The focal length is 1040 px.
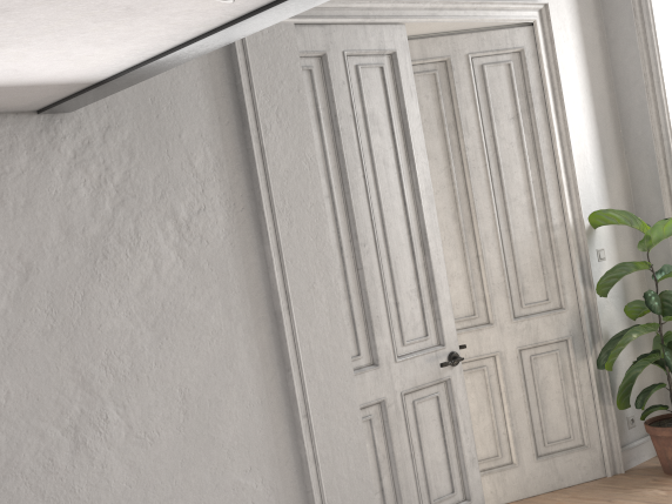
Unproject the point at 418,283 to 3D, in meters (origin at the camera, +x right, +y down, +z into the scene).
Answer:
(0.44, 0.17, 5.54)

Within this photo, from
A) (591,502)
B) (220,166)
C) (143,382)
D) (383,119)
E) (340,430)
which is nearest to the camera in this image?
(143,382)

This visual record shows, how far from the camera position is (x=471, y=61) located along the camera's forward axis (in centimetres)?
621

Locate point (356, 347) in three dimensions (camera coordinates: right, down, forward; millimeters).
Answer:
(104, 479, 5235)

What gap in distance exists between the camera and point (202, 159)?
471cm

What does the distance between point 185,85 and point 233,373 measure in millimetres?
1310

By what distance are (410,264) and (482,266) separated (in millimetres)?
813

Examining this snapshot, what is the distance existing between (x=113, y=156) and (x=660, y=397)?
4118mm

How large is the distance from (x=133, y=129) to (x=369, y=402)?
181 cm

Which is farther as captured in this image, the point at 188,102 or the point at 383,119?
the point at 383,119

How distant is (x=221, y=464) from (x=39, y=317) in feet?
3.50

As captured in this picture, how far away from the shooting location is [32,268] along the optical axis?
415 centimetres

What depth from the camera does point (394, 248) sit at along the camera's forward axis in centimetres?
546

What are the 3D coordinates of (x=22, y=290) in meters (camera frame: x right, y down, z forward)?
(-1.23, 0.15, 4.11)

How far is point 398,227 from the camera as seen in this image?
18.0 feet

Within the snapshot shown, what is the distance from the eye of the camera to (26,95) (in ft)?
12.5

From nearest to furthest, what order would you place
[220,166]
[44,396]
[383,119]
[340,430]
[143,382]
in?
[44,396] < [143,382] < [220,166] < [340,430] < [383,119]

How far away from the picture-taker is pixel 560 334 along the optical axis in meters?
6.31

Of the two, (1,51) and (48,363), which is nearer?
(1,51)

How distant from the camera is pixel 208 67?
15.7 feet

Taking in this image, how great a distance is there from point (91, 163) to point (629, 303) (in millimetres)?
3575

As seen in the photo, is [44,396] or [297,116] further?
[297,116]

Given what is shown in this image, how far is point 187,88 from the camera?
4.69 m
